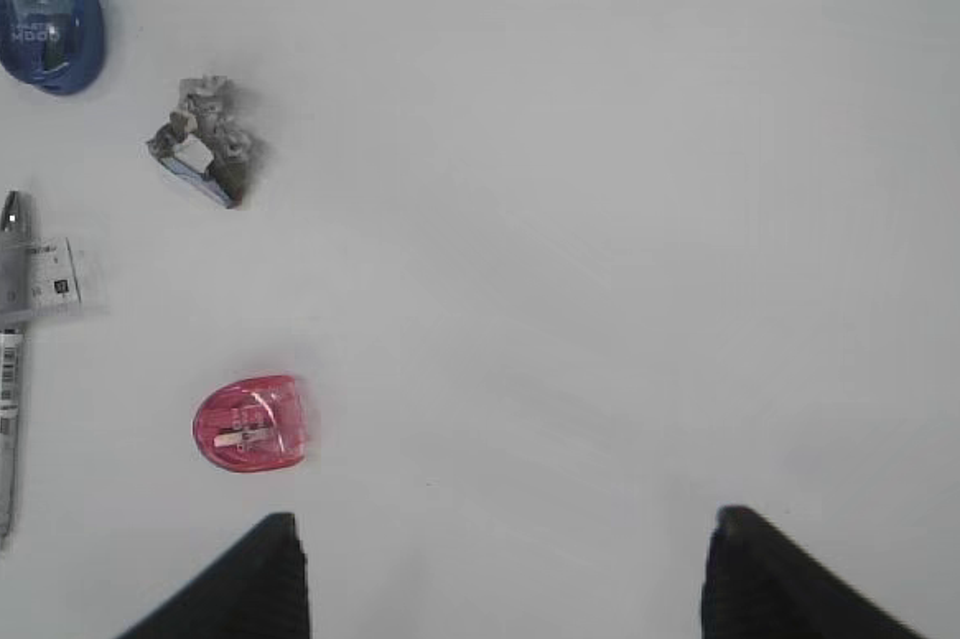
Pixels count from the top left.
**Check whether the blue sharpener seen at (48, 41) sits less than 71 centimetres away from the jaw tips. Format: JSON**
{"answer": true}

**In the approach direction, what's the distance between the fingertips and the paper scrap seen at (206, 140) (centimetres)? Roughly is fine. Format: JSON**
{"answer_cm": 22}

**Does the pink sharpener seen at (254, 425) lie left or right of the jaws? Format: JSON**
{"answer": "left"}

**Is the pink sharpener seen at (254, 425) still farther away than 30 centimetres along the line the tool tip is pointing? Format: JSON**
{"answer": false}

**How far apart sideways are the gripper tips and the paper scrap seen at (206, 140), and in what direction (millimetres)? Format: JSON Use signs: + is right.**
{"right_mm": -106}

